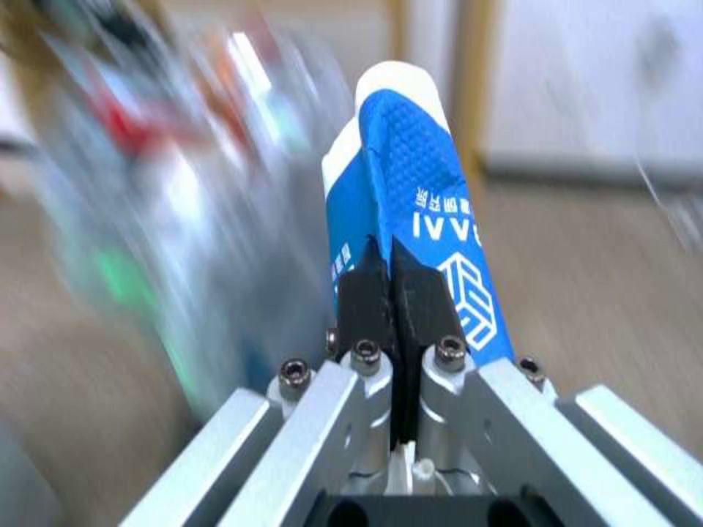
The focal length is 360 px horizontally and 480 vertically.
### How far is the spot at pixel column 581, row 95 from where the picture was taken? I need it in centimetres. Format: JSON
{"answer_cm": 96.9}

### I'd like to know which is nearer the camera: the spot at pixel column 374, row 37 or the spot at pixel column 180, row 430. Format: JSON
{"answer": "spot at pixel column 374, row 37"}

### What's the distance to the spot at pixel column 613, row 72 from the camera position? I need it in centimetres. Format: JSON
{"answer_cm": 92.9}

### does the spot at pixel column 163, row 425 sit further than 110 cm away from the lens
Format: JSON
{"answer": false}

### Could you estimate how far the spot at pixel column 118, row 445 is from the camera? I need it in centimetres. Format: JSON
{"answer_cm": 50.7}

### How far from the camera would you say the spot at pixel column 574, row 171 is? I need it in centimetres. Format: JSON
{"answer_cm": 105.0}

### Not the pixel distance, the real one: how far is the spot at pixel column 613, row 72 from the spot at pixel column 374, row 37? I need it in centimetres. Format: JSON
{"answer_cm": 85.5}

